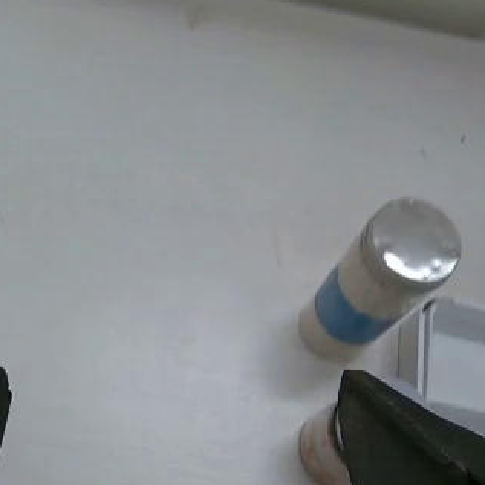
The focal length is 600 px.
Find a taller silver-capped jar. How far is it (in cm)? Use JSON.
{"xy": [406, 254], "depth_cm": 35.4}
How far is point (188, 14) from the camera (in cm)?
61.1
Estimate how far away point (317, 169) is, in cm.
55.6
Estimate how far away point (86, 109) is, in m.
0.550
